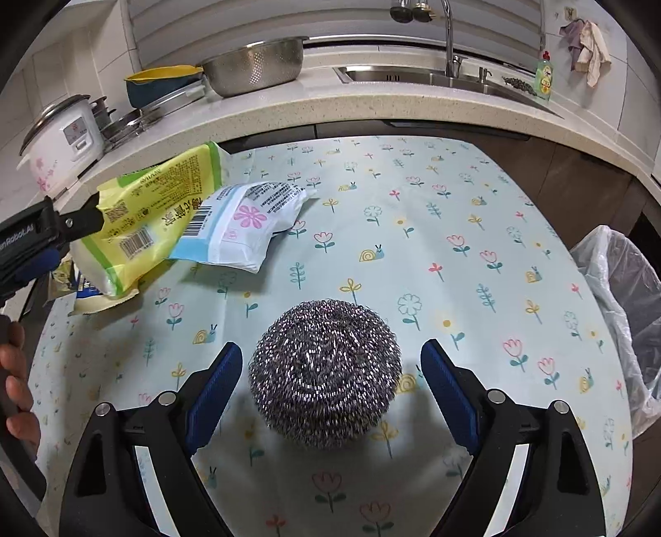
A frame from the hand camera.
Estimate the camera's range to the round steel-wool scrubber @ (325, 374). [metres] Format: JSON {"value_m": 0.106}
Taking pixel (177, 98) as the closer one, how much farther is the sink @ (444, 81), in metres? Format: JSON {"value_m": 0.083}
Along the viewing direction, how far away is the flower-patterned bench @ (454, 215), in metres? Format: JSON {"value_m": 0.212}
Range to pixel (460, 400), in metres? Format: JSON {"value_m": 0.073}
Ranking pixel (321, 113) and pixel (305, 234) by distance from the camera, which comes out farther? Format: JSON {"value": "pixel (321, 113)"}
